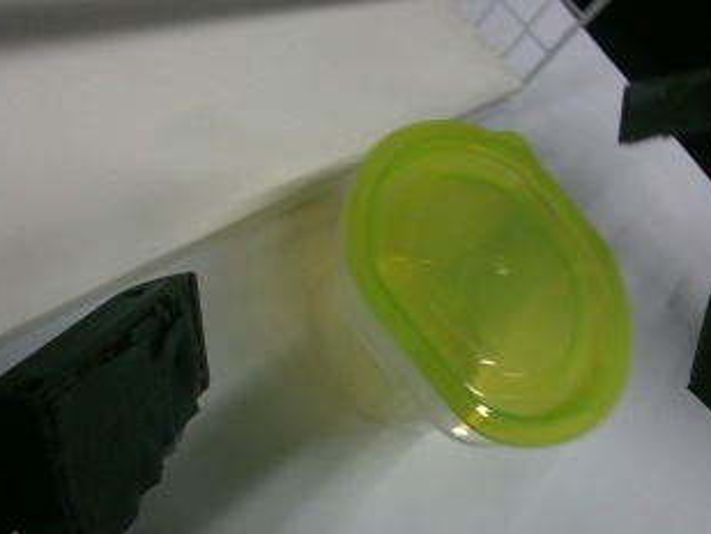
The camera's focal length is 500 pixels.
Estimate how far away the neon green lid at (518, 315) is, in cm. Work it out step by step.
Physical size ≈ 10.1 cm
Edge pixels: (380, 142), (600, 417)
Size in pixels = √((600 - 380)² + (417 - 142)²) = 352 px
Distance from the camera = focal length × physical size / size in pixels = 500 × 10.1 / 352 = 14.3 cm
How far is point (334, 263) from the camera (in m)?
0.194
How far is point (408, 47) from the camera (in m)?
0.260
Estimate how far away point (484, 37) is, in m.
0.306
